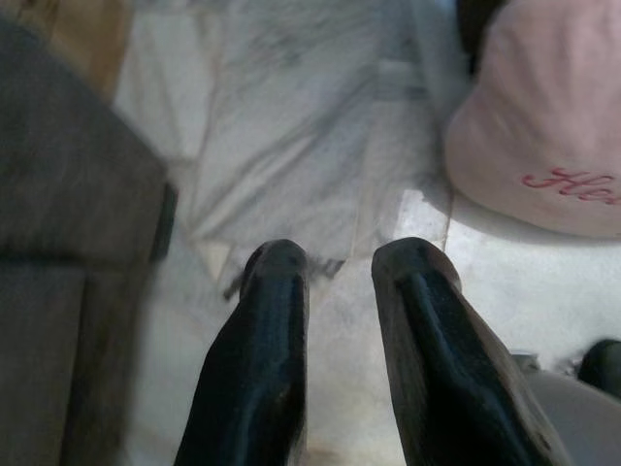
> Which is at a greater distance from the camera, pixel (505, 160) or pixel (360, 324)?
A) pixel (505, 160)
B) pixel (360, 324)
B
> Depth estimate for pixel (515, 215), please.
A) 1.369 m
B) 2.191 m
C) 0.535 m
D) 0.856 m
C
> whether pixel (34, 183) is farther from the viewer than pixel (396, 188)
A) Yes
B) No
B
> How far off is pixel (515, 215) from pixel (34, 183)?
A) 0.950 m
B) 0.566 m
B
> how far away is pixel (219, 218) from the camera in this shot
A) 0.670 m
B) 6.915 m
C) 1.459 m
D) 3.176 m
A
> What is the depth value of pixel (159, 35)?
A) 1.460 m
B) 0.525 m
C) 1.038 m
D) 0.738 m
D
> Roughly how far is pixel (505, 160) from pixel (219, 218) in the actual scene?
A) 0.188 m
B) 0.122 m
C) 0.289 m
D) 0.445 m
D
